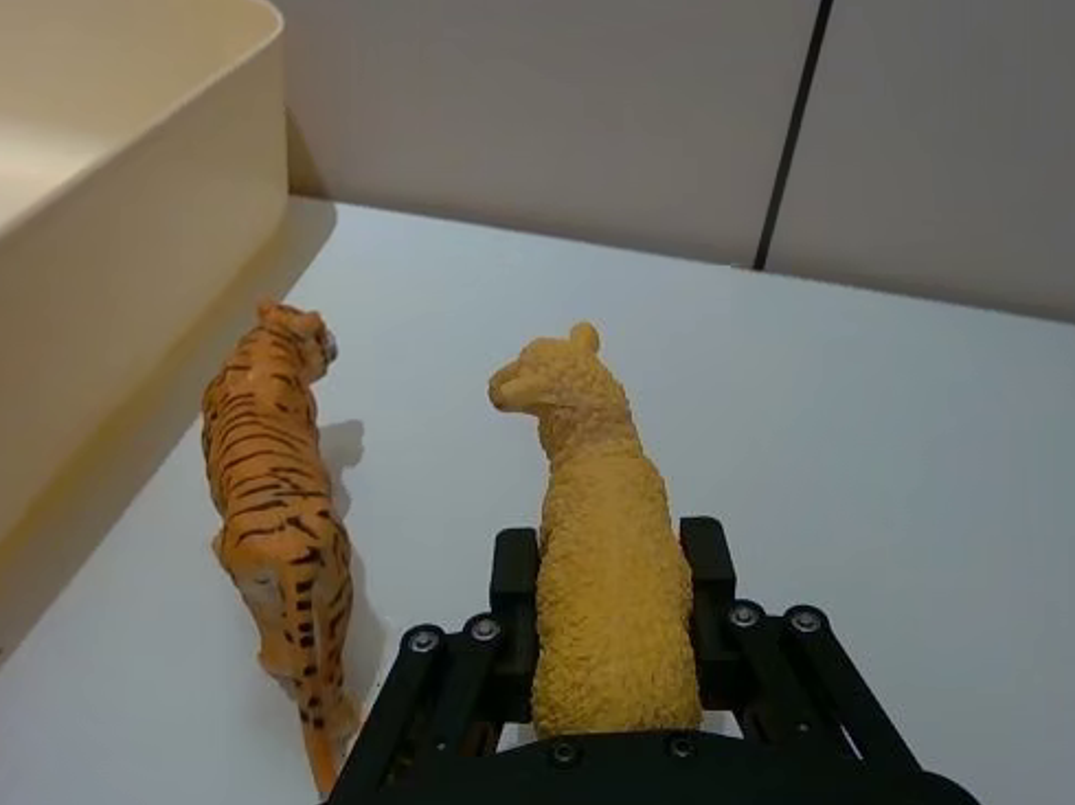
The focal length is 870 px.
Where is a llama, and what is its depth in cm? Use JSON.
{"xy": [600, 569], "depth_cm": 15.3}
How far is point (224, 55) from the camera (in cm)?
32.6
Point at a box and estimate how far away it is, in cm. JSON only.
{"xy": [86, 130], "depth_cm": 35.0}
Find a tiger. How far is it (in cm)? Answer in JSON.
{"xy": [284, 501], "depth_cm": 16.9}
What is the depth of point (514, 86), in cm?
33.8
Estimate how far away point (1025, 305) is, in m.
0.373
